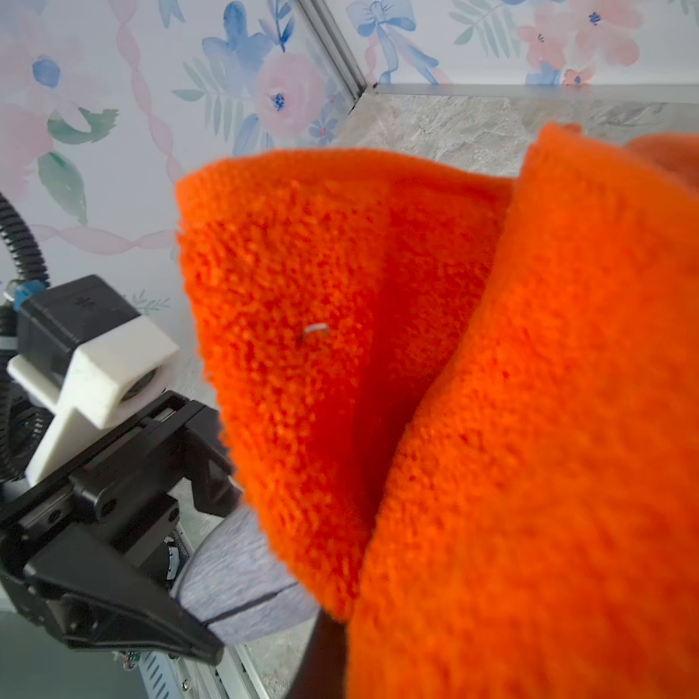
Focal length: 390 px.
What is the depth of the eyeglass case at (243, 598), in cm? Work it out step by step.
Physical span ≈ 4.5 cm
Opposite edges: (204, 540), (268, 634)
Span in pixels = √((268 − 204)² + (634 − 540)²) = 114 px
Distance = focal length × physical span ÷ span in pixels = 390 × 4.5 ÷ 114 = 15.4 cm
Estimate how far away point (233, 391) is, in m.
0.064
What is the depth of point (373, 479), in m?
0.070
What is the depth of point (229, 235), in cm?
6.2
